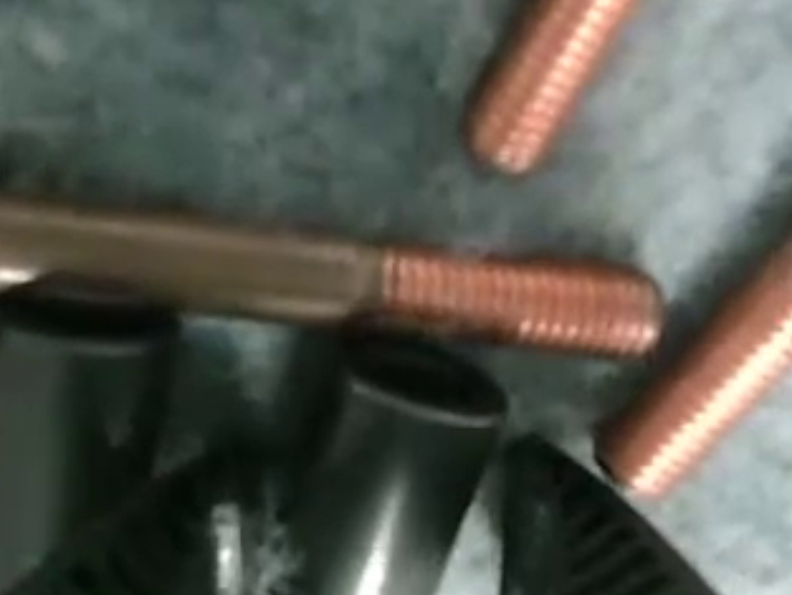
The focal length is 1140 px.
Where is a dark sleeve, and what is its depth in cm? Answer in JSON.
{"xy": [373, 543], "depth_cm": 10.4}
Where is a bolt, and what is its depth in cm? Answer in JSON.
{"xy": [251, 264], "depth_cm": 10.2}
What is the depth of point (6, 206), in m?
0.10
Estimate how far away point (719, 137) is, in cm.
10.4
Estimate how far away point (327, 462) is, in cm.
10.4
